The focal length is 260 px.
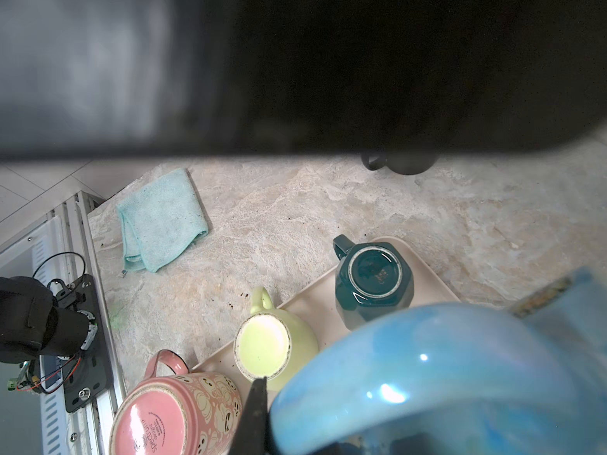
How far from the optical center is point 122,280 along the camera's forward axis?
427 millimetres

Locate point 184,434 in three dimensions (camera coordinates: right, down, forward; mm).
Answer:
(-100, 162, 202)

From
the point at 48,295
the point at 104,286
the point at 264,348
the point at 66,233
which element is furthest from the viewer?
the point at 66,233

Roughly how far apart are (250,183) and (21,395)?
483 millimetres

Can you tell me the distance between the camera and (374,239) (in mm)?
379

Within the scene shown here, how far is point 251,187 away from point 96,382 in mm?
362

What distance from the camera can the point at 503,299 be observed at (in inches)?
12.53

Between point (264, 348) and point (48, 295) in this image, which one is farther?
point (48, 295)

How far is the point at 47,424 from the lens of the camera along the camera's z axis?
336 millimetres

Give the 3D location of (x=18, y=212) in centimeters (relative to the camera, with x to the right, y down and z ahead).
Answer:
(-59.7, -3.2, 50.5)

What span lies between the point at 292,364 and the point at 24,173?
0.619m

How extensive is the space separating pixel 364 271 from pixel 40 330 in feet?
1.340

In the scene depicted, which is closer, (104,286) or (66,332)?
(66,332)

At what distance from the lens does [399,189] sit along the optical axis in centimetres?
40.8

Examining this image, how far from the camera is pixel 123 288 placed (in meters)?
0.419

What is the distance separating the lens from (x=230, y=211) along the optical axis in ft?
1.473

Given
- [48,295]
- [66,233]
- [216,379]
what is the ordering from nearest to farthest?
[216,379] < [48,295] < [66,233]

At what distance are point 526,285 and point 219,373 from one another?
388 millimetres

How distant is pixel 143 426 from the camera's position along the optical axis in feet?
0.686

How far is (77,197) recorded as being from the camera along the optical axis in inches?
21.38

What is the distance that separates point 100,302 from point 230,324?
24.6 cm

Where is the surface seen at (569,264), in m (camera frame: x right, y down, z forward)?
(0.306, 0.041, 0.325)

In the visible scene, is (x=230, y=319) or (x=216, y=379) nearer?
(x=216, y=379)
